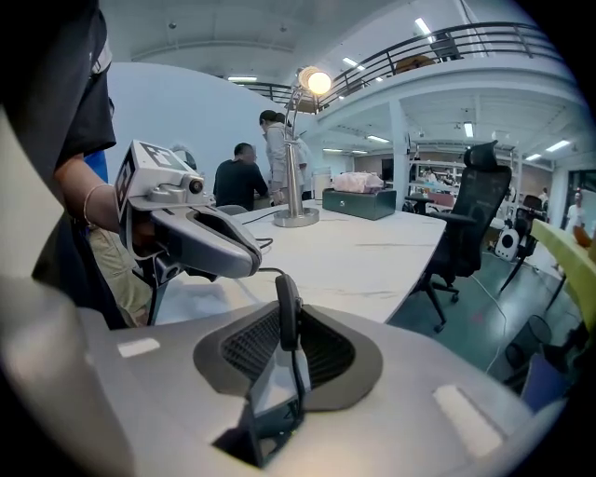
What's the spatial distance between the surface at x=315, y=116 and the surface at x=186, y=198? Give it in inches. -> 187.1 inches
Estimate depth: the surface at x=229, y=116. Give it in inches. -> 57.5 inches
Give an estimate of the distance between the surface at x=210, y=295 and the surface at x=358, y=218. Give it in inches. -> 16.9 inches
Is the surface at x=384, y=119 nearer than 300 inches to the camera or not? Return a boolean. -> true
Tell which is farther away: the surface at x=375, y=238 or the surface at x=186, y=198. -> the surface at x=375, y=238
Find which of the surface at x=315, y=116 and the surface at x=210, y=295 lies farther from the camera. -> the surface at x=315, y=116
Distance of the surface at x=358, y=218 from the lens? Give it in inches. -> 16.6 inches
